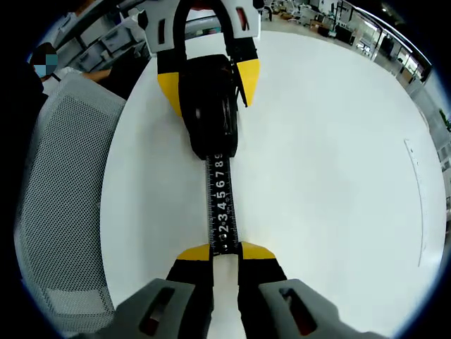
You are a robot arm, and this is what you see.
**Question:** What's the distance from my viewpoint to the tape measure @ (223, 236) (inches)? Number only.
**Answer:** 4.7

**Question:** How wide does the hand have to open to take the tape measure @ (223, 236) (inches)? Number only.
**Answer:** 0.9

